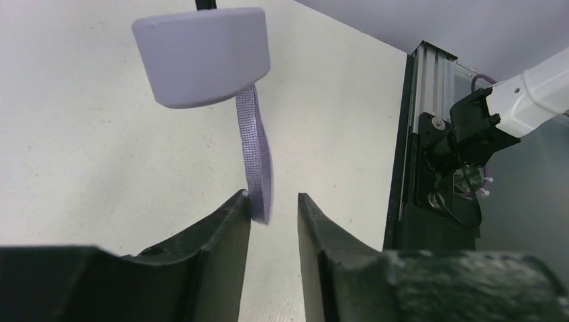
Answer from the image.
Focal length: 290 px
From where the picture was taken, the aluminium rail seen at column 429, row 82 is about 24.1 inches away.
Out of the white arm link seen at column 537, row 94 and the handle seen at column 202, row 56, closest to the camera is the handle.
When point column 207, row 41 and point column 343, row 120 are compared by camera distance, the farther is point column 343, row 120.
The estimated depth of point column 223, row 31 from the camera is 3.4 inches.
